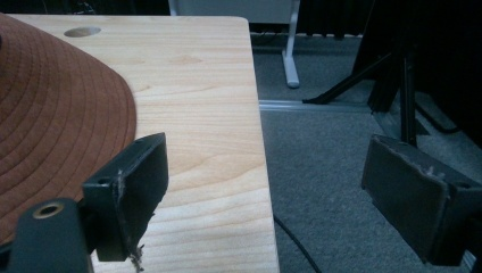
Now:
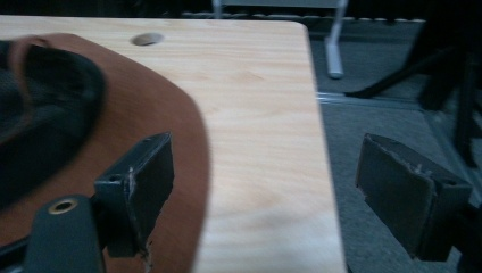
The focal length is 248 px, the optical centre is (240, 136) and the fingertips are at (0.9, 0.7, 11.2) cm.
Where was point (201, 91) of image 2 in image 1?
[135, 73]
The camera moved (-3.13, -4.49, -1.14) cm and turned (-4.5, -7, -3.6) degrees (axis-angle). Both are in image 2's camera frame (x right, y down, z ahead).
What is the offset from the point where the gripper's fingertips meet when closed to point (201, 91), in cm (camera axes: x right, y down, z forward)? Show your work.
Match in image 1: (135, 73)
Lens distortion: small
Without the rotation = (135, 73) rotated by (4.5, 7, 3.6) degrees = (172, 49)
Shift in y = 49 - 91 = -42 px
Pixels from centre = 49 - 136 = -87 px
Depth = (focal length × move down - pixels from centre × move ahead) / shift = (248 × (-4.49) - (-87) × (-1.14)) / (-42) = (-1113.52 - 99.18) / (-42) = -1212.7 / (-42) = 28.9 cm
Right of the camera = (x - centre x) × depth / focal length = (201 - 240) × 28.9 / 248 = -4.5 cm
Down from the camera = (y - centre y) × depth / focal length = (91 - 136) × 28.9 / 248 = -5.2 cm
Offset = (right, down, depth) - fingertips = (-4.5, -5.2, 28.9) - (0.9, 0.7, 11.2) = (-5.4, -5.9, 17.7) cm
Between the fingers? no
